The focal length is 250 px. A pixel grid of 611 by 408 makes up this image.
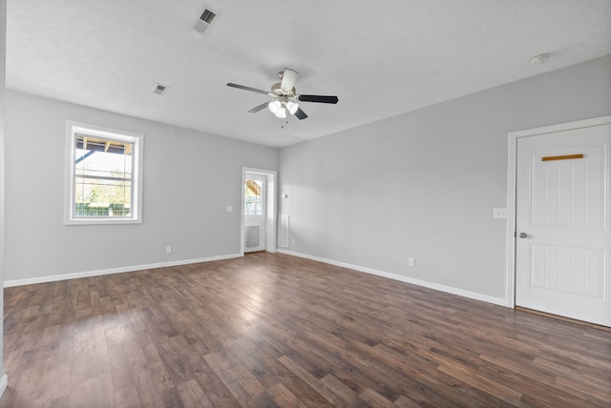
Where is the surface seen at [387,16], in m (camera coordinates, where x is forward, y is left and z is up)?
(2.12, -0.69, 1.60)

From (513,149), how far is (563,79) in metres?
0.85

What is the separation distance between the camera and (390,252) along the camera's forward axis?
4.39 metres

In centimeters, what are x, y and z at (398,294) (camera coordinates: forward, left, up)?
(357, -133, -129)

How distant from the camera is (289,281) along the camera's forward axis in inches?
162

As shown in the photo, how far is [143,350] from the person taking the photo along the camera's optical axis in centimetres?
211

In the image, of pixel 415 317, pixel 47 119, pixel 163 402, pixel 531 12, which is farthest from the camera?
pixel 47 119

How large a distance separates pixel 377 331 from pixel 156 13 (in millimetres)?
3531

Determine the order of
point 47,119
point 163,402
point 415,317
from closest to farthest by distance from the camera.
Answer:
point 163,402
point 415,317
point 47,119

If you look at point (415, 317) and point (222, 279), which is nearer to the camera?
point (415, 317)

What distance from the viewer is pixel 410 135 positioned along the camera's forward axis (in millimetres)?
4172

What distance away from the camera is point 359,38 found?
240 centimetres

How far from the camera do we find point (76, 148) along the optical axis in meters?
4.23

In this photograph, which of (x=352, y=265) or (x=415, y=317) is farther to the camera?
(x=352, y=265)

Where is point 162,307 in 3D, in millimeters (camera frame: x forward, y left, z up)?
(3000, 1713, -1243)

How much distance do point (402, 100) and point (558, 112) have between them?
5.81ft

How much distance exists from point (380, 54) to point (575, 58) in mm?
2092

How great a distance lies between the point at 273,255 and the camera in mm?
6270

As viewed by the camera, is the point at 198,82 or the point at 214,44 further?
the point at 198,82

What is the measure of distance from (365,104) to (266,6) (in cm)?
226

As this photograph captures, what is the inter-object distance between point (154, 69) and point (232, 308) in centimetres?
301

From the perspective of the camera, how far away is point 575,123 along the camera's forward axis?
2.77m

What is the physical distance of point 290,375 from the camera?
183 centimetres
